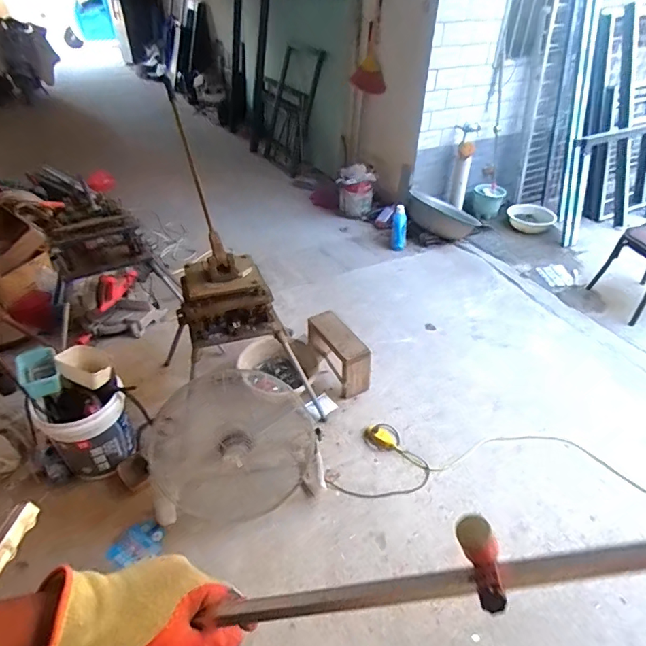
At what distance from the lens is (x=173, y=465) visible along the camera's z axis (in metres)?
1.789

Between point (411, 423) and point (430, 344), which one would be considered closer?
point (411, 423)

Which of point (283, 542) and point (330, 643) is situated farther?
point (283, 542)

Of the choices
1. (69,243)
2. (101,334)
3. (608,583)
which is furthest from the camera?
(101,334)

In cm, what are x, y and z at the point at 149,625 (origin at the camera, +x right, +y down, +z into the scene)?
(-15.7, 27.5, 41.0)

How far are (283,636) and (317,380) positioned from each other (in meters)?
1.065

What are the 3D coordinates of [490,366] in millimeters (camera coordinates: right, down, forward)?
(876, 229, 2359)

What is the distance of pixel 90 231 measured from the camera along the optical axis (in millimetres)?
1953

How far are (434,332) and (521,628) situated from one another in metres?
1.412

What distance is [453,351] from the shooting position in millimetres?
2397

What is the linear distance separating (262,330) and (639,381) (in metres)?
1.979

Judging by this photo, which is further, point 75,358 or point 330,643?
point 75,358

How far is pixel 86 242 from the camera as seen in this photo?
1961mm

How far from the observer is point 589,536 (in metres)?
1.637

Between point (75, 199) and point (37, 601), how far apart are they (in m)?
1.861

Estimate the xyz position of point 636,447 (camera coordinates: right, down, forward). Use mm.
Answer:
(1403, 559, 2022)

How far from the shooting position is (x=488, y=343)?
2490 mm

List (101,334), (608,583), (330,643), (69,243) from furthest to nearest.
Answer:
(101,334) > (69,243) > (608,583) > (330,643)

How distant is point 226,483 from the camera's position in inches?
67.93

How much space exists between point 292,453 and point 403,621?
0.682 metres

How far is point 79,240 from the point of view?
1.948 metres

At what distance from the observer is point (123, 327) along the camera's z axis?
2413 millimetres

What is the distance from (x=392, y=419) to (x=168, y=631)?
66.32 inches
